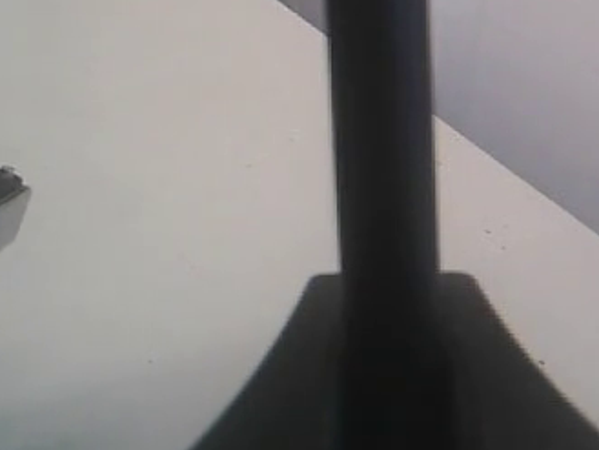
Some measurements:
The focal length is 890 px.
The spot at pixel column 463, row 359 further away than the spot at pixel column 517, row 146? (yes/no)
no
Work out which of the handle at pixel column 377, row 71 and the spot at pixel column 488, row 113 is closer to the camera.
the handle at pixel column 377, row 71
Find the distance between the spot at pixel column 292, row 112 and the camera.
76.6 cm
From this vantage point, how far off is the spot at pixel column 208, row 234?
60.0 cm
